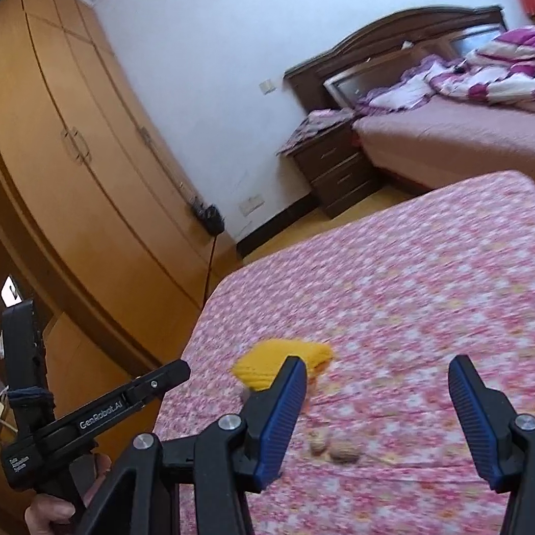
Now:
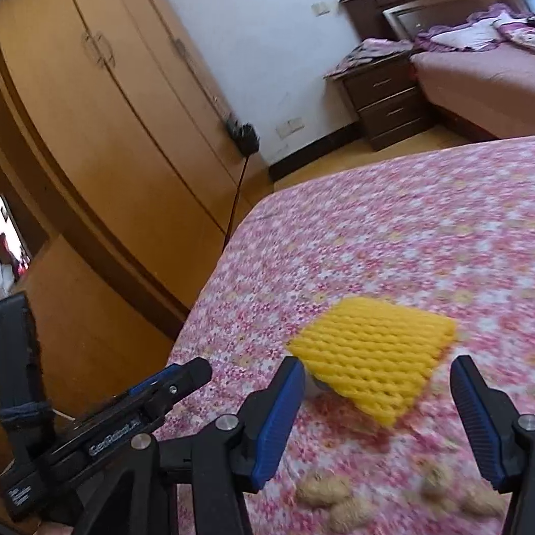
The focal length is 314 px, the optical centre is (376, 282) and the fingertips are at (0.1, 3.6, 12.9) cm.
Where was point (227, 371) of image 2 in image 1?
[202, 401]
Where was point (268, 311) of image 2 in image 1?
[228, 359]
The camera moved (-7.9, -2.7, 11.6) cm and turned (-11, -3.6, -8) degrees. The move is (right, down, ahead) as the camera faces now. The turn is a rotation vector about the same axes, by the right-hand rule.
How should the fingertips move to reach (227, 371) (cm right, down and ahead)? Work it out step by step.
Same point in image 1: (202, 401)
Lens distortion: too large to triangulate
Depth by eye ~ 24.9 cm
Right of the camera ~ -13.3 cm
Down from the camera ~ 7.9 cm
Offset = (right, down, depth) - fingertips = (-13.3, 7.9, 24.9) - (0.1, 3.6, 12.9) = (-13.4, 4.3, 12.0) cm
Between the fingers? no
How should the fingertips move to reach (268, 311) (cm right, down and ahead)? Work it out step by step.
Same point in image 1: (228, 359)
Lens distortion: too large to triangulate
Depth by eye ~ 28.0 cm
Right of the camera ~ -10.1 cm
Down from the camera ~ 2.8 cm
Offset = (right, down, depth) - fingertips = (-10.1, 2.8, 28.0) - (0.1, 3.6, 12.9) = (-10.2, -0.8, 15.1) cm
Between the fingers? no
